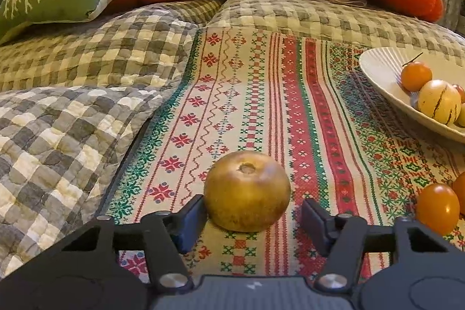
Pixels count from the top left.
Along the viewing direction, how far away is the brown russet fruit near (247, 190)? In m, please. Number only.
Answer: 0.137
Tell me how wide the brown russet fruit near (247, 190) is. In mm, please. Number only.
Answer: 48
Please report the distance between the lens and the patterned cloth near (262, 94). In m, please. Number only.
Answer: 0.286
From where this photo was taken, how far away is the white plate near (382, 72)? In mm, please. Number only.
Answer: 276
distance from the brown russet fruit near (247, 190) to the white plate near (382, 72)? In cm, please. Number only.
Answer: 22.8
